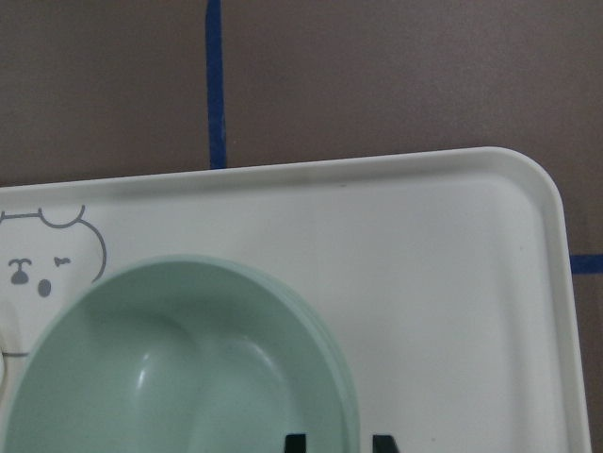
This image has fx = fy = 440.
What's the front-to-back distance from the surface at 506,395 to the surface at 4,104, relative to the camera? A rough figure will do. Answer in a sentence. The surface at 4,104 is farther by 6 cm.
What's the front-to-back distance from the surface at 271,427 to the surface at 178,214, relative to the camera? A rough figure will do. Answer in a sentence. The surface at 178,214 is farther by 4 cm.
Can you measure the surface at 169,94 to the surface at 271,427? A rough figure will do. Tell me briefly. About 20 cm, straight-line.
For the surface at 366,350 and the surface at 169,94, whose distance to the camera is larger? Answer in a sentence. The surface at 169,94 is deeper.
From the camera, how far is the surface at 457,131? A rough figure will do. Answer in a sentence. I'd estimate 24 cm.
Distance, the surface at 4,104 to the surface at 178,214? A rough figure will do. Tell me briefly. Roughly 14 cm.
